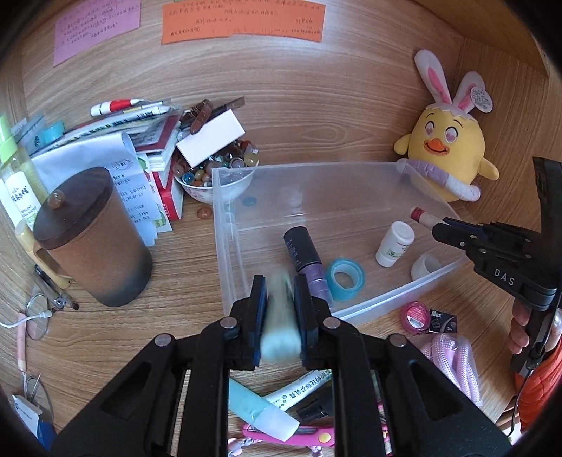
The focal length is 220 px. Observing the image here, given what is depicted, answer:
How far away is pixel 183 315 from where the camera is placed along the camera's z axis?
0.175 m

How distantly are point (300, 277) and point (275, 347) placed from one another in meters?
0.045

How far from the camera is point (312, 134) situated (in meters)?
0.322

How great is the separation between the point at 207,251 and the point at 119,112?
194mm

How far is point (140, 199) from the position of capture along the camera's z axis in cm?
19.6

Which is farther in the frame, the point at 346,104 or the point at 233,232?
the point at 346,104

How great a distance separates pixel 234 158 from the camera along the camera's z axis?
9.64 inches

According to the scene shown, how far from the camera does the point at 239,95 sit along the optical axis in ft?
0.817

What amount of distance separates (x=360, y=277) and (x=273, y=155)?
228 millimetres

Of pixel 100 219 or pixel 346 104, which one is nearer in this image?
pixel 100 219

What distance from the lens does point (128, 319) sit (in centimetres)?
16.0

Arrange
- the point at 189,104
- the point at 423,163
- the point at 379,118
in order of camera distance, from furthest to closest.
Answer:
the point at 379,118 → the point at 423,163 → the point at 189,104

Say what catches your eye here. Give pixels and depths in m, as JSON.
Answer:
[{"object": "pale green tube", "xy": [281, 316], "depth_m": 0.087}, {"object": "black packet", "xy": [440, 320], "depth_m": 0.171}]

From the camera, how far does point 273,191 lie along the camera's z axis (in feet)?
0.776

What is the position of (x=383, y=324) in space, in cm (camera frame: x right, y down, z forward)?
(10.1, 9.5, 18.0)

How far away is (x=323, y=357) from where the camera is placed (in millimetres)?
63

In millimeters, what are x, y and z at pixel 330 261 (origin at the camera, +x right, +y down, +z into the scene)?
(53, 37, 229)

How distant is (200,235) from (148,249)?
2.67 inches
